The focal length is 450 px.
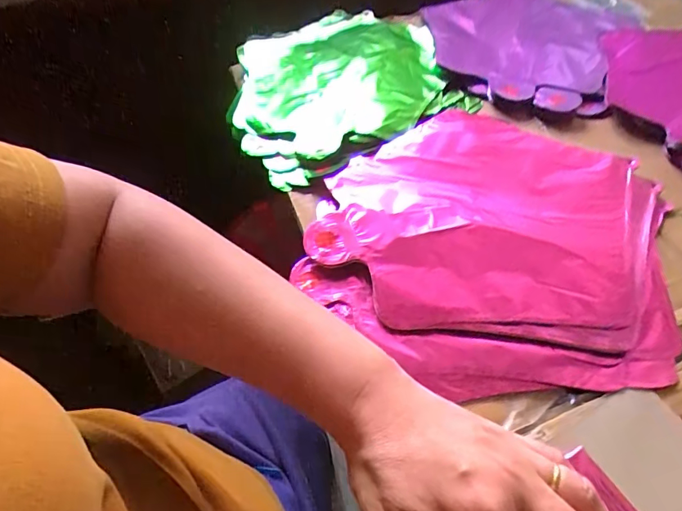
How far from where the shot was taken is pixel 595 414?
26.8 cm

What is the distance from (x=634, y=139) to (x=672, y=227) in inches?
4.37

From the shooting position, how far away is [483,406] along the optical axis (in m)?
0.278

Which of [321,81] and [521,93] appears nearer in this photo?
[521,93]

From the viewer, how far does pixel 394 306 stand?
0.310 m

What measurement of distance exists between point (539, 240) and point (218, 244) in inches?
9.11

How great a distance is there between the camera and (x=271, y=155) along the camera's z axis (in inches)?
16.84

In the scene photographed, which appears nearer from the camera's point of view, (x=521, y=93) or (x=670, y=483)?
(x=670, y=483)

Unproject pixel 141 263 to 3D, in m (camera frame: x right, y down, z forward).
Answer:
(-0.110, 0.004, 0.248)

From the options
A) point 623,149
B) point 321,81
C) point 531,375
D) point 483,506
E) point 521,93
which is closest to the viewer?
point 483,506

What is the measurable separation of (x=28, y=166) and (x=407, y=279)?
9.17 inches

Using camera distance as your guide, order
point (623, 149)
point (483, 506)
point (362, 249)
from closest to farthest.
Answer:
point (483, 506) < point (362, 249) < point (623, 149)

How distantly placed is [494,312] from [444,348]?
4.2cm

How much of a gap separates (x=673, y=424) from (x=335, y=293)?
220 mm

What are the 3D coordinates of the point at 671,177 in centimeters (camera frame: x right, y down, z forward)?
(28.3, -6.6, 38.5)

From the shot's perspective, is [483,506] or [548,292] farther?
[548,292]

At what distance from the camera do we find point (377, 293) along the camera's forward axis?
319mm

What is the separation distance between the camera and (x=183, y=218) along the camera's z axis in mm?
276

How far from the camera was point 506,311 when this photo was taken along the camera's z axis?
0.301 meters

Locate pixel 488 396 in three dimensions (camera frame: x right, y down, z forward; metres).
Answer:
(0.092, 0.088, 0.281)

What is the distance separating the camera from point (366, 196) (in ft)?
1.204

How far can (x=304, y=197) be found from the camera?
0.387 meters

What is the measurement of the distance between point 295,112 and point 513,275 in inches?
11.27
